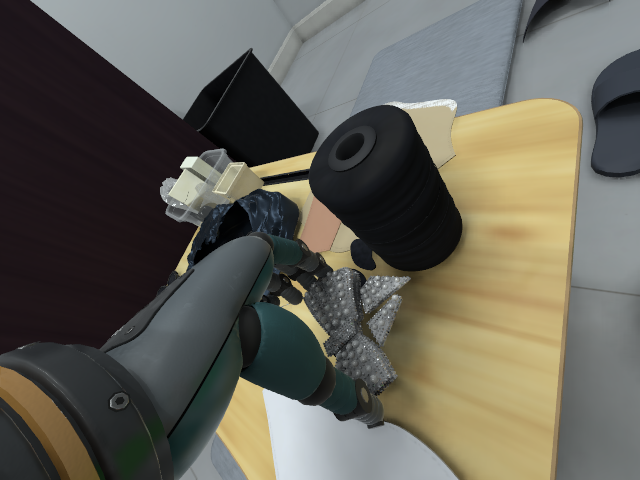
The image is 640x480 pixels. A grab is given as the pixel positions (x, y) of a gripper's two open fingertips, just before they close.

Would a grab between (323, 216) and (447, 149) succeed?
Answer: Yes

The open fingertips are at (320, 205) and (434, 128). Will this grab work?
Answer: Yes

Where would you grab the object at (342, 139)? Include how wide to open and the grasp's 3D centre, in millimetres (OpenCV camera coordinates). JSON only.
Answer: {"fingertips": [[323, 220], [436, 132]], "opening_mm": 90, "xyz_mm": [37, -40, 170]}

